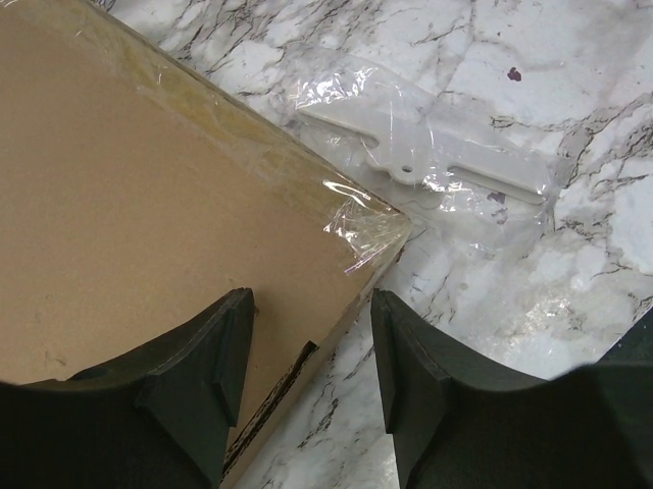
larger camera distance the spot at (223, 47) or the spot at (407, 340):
The spot at (223, 47)
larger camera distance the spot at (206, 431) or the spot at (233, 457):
The spot at (233, 457)
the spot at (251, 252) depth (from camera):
16 cm
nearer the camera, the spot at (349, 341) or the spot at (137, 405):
The spot at (137, 405)
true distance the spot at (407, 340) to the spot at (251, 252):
9 cm
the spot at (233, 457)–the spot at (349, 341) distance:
8 cm
